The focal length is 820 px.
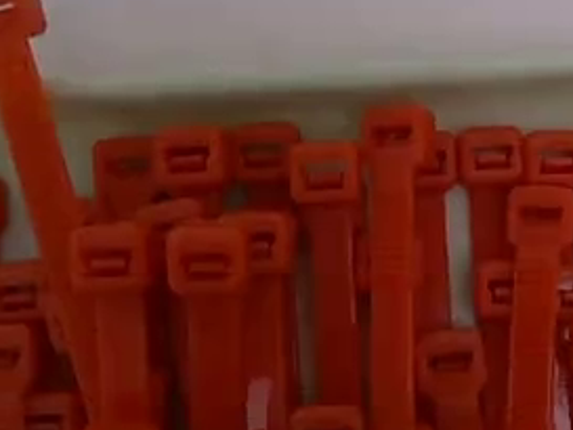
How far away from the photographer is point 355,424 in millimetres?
106

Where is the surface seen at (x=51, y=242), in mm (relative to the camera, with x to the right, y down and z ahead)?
(-29, 3, 110)

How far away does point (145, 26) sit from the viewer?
0.420 ft

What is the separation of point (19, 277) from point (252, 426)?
0.037 m

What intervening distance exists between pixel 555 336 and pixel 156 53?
7.1 centimetres

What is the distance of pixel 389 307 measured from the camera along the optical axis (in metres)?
0.107

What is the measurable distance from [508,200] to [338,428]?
0.038 meters

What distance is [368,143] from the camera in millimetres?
110

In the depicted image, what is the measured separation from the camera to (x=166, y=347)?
11.0 cm

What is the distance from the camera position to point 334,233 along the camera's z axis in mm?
110

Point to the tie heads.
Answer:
[446, 380]

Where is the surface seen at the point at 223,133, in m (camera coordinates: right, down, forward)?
(-0.008, -0.011, 0.113)

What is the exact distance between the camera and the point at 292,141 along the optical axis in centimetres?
11.3

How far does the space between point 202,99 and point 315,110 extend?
0.016 m

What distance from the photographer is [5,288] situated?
118 millimetres
